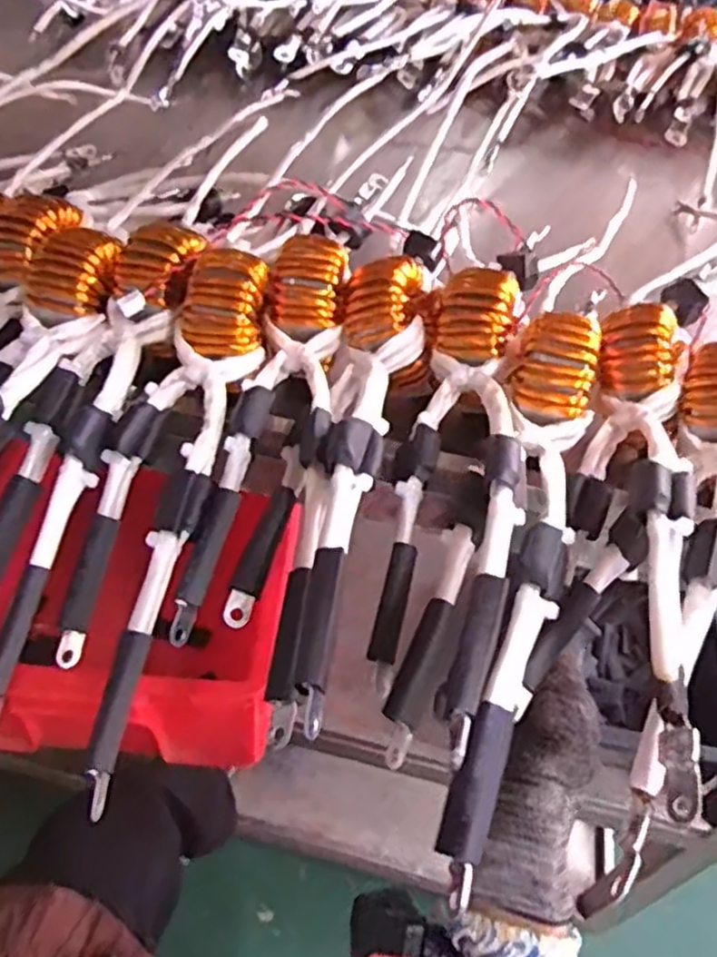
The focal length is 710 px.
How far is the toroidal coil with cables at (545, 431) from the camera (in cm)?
32.7
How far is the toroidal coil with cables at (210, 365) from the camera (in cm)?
36.1
